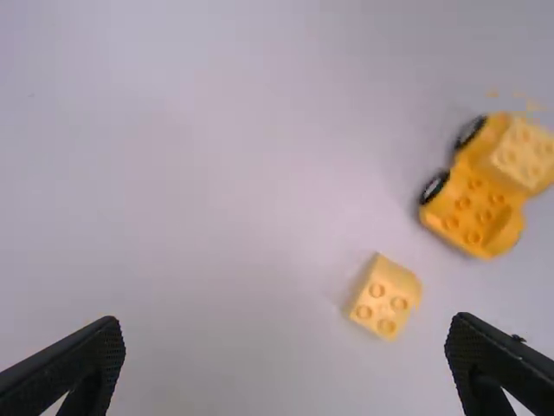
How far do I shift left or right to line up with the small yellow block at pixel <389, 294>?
0.063 m to the right, approximately.

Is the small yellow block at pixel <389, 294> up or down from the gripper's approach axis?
Shift down.

